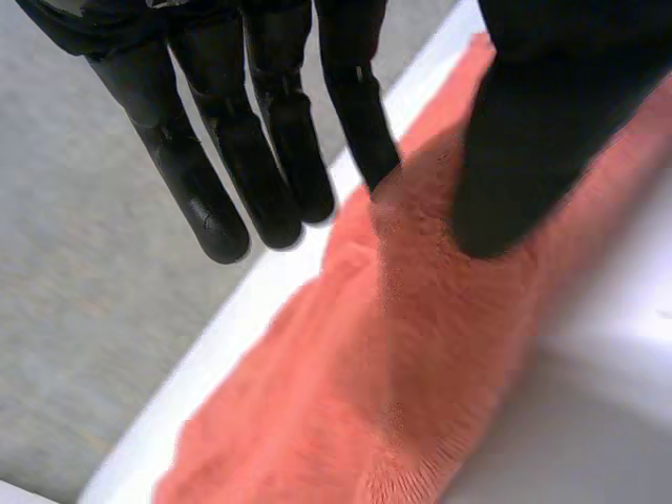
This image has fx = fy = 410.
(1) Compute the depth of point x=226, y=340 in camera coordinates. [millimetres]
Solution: Roughly 540 millimetres from the viewpoint.
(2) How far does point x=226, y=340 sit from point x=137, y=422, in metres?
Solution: Roughly 0.240 metres in a straight line.
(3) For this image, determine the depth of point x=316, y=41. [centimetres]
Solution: Around 71.6 centimetres.
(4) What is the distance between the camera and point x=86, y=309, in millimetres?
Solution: Roughly 608 millimetres.
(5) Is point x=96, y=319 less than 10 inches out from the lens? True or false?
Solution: False
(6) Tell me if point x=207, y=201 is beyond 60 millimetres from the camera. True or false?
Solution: True
